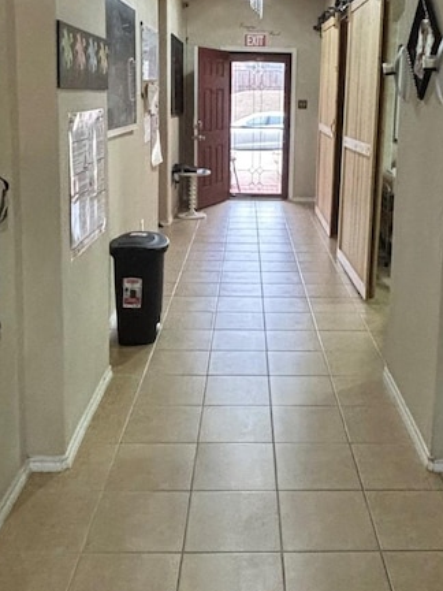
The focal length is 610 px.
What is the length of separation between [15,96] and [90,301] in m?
1.01

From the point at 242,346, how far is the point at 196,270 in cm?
153

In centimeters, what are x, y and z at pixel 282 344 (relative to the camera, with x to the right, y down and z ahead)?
(37, 27, 366)

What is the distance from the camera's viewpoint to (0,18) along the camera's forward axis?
194cm

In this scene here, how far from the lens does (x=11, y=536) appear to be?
224 centimetres

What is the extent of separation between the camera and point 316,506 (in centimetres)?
234

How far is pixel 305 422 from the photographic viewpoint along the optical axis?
9.42ft

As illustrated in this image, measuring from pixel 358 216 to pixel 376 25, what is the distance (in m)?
1.43

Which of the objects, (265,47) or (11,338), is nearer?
(11,338)

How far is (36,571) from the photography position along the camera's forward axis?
210 cm

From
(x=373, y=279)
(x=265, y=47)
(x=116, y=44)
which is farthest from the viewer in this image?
(x=265, y=47)

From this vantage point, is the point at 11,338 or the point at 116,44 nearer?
the point at 11,338

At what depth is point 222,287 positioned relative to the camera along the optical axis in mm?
4612

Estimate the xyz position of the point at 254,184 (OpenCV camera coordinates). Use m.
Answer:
(0.49, -1.64, 8.70)

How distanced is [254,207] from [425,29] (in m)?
5.42

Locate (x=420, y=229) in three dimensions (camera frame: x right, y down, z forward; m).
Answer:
(0.86, -0.29, 2.55)

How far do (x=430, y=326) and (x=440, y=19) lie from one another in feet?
4.02

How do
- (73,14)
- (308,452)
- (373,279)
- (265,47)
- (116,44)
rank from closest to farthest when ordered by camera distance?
(73,14), (308,452), (116,44), (373,279), (265,47)

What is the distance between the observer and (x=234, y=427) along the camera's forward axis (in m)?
2.84

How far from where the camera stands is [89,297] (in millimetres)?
2769

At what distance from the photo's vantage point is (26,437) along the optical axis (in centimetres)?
252

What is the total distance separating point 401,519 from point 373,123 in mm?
2697
